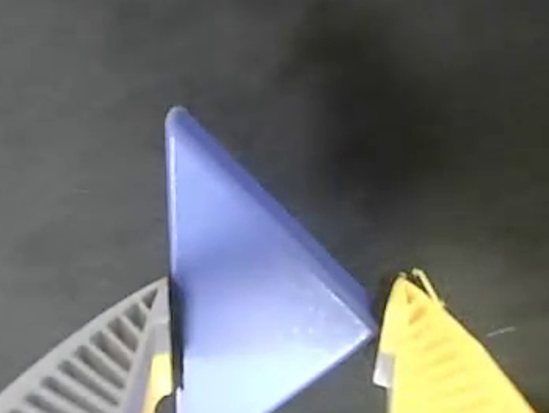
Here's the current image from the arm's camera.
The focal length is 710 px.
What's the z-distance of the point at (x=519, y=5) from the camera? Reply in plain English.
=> It's 119 millimeters away.
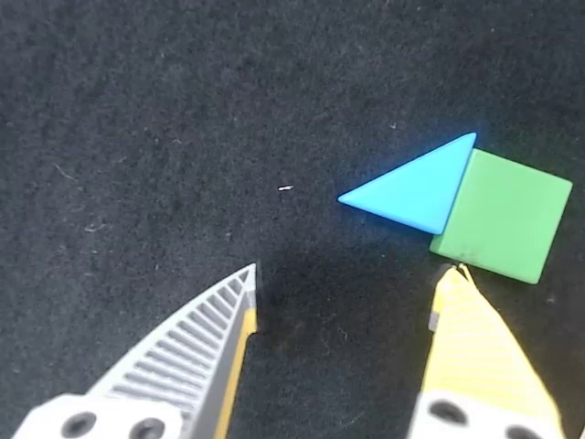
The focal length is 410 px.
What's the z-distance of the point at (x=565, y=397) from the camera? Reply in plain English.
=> It's 146 millimeters away.
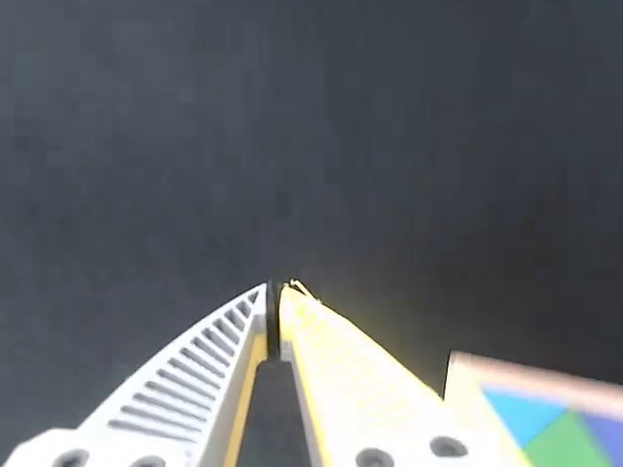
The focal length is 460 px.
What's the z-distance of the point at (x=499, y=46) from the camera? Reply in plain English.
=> It's 279 millimeters away.
